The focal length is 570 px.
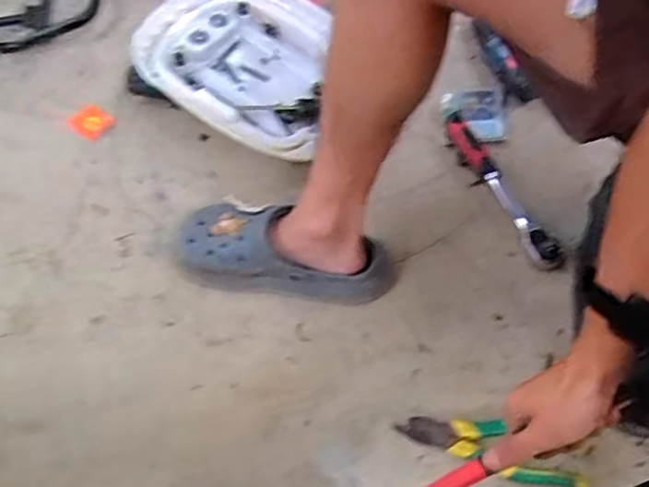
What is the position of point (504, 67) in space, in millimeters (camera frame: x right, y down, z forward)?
(258, -252, 824)

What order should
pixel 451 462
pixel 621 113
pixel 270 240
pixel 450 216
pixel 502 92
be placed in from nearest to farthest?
pixel 621 113, pixel 451 462, pixel 270 240, pixel 450 216, pixel 502 92

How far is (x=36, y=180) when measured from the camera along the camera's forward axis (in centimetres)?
84.5

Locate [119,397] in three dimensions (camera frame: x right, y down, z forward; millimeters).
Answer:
(-240, 181, 672)

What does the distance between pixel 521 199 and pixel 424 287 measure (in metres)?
0.184

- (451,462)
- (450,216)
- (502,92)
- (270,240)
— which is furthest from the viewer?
(502,92)

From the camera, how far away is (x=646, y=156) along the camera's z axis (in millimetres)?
384

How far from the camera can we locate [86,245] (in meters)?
0.778

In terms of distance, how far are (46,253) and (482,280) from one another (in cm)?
57.5

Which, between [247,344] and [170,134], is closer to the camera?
[247,344]

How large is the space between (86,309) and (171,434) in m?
0.202

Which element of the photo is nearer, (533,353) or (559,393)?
(559,393)

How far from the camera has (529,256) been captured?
716mm

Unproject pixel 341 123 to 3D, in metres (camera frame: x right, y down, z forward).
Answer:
(0.017, -0.123, 0.587)

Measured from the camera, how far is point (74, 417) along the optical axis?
0.668 metres

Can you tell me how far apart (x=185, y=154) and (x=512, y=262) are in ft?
1.589

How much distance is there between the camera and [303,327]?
69.1 cm

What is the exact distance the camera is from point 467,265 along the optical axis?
71.9 centimetres

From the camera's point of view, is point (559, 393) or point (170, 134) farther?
point (170, 134)

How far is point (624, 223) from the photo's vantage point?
40.9 cm

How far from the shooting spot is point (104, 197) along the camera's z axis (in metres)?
0.819

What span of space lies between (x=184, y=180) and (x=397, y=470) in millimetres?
487

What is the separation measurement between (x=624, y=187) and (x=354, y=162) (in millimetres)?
273
